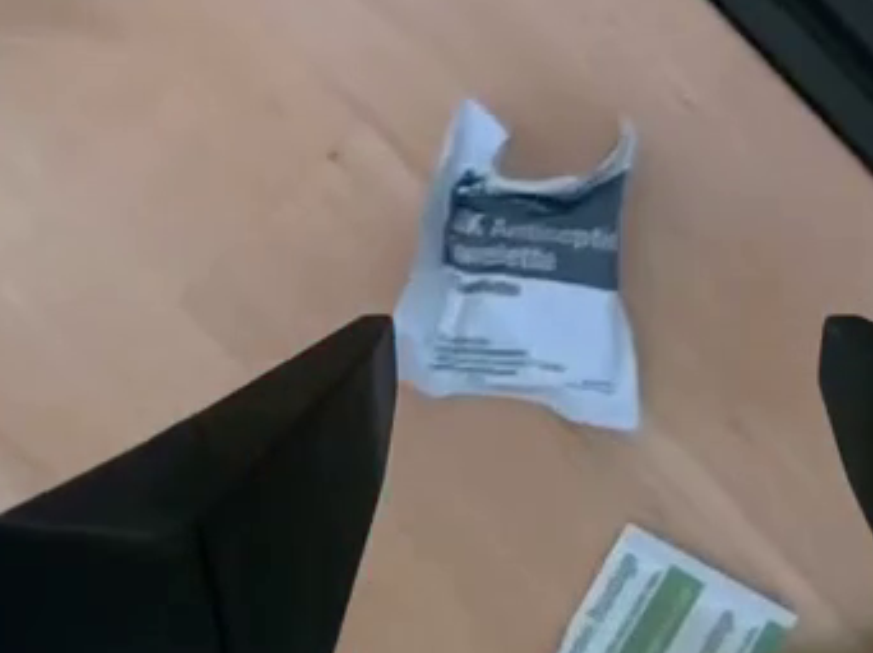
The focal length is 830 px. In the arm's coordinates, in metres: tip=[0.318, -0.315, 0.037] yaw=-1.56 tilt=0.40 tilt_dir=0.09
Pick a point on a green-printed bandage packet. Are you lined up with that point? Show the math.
Green-printed bandage packet: pixel (670, 616)
Going straight down, the gripper lands at: (609, 334)
Gap right in the image ≈ 0.011 m
Gap up in the image ≈ -0.054 m
Image right, in the arm's axes = (cos(yaw), sin(yaw)) = (cos(-1.56), sin(-1.56)) = (0.011, -1.000)
Image up, in the arm's axes = (-sin(yaw), cos(yaw)) = (1.000, 0.011)
Move = gap right × image right + gap up × image up = 0.011 × (0.011, -1.000) + (-0.054) × (1.000, 0.011) = (-0.054, -0.012) m
Target = tip + move = (0.318, -0.315) + (-0.054, -0.012) = (0.264, -0.327) m
Length of the move = √((-0.054)² + (-0.012)²) = 0.055 m
Lined up (within 0.02 m)? 0.055 ≥ 0.02, so no
